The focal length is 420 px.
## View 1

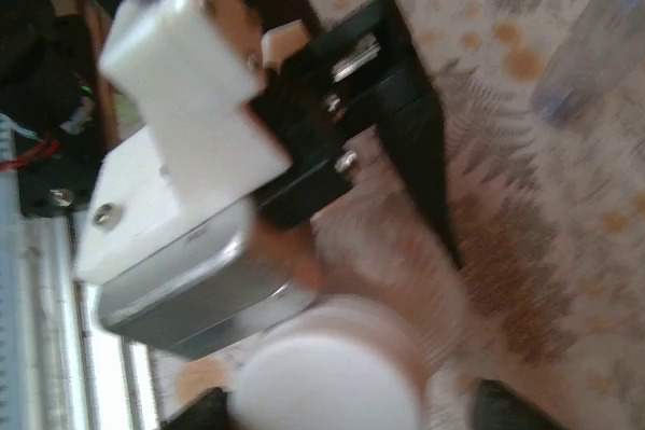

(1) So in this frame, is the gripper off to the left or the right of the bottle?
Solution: left
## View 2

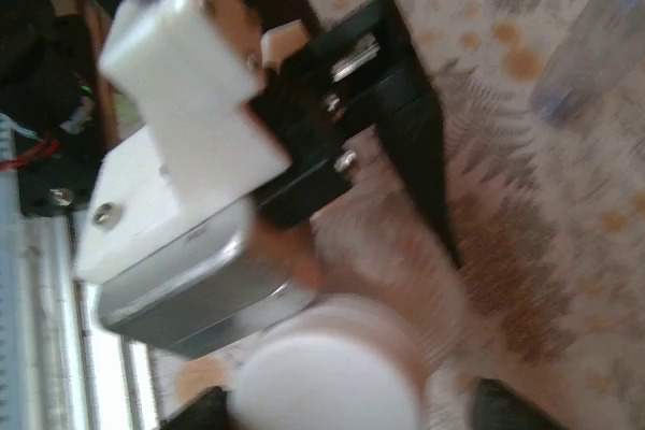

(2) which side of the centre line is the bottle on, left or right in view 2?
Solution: right
